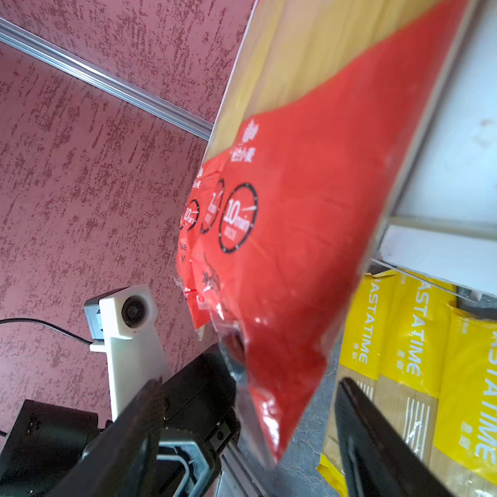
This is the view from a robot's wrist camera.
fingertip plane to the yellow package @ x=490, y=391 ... 13.5 centimeters.
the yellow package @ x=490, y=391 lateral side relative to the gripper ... Right.
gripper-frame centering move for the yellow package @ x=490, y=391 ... Right 24.7 centimeters, down 17.8 centimeters.
